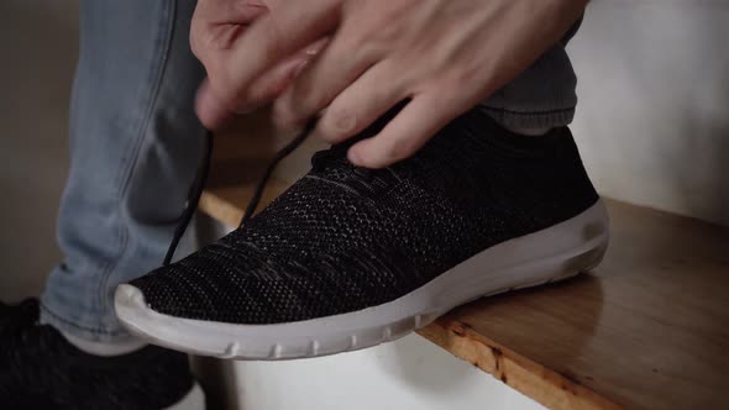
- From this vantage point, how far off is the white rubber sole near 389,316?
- around 58.6 centimetres
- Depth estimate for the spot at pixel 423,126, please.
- around 57.1 centimetres
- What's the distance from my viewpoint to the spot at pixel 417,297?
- around 59.7 centimetres
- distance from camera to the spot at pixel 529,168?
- around 64.9 centimetres
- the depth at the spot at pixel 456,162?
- around 62.2 centimetres
